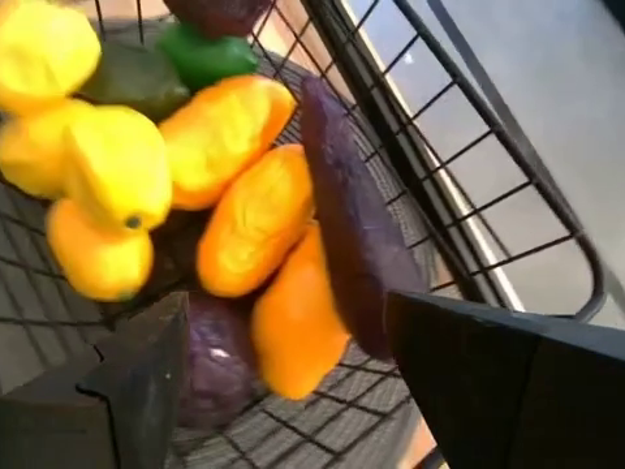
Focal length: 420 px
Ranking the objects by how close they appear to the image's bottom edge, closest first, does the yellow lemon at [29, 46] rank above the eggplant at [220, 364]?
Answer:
no
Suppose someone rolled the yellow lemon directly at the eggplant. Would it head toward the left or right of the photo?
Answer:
right
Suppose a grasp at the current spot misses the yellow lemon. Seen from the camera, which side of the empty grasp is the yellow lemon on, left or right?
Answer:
left
